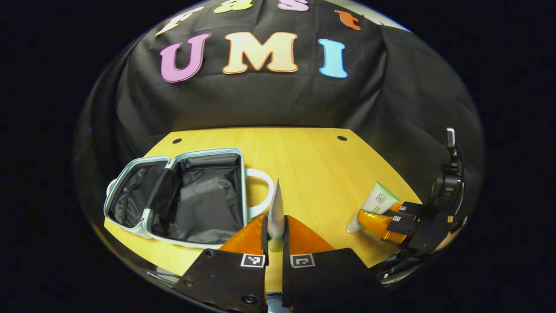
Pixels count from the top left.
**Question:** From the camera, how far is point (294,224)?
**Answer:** Point (294,224) sits about 11.3 cm away.

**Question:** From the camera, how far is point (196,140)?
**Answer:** Point (196,140) sits about 55.3 cm away.

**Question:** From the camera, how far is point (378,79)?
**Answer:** Point (378,79) sits about 52.7 cm away.

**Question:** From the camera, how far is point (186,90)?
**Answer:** Point (186,90) sits about 47.7 cm away.

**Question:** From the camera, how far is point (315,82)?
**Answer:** Point (315,82) sits about 55.3 cm away.

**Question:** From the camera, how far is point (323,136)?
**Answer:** Point (323,136) sits about 62.9 cm away.

